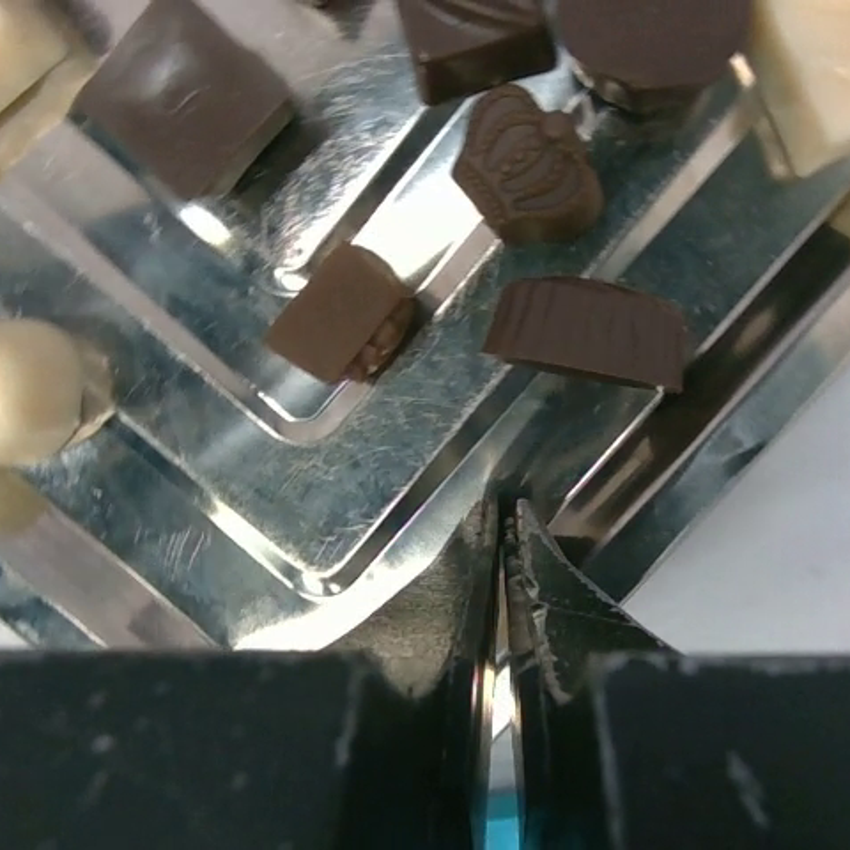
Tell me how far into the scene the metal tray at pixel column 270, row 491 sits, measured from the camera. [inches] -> ~6.1 inches
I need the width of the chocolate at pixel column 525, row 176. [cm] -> ~2.1 centimetres
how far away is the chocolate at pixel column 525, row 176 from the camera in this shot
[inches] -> ~5.2 inches
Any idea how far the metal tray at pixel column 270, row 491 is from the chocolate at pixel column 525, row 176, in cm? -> ~8.0 centimetres
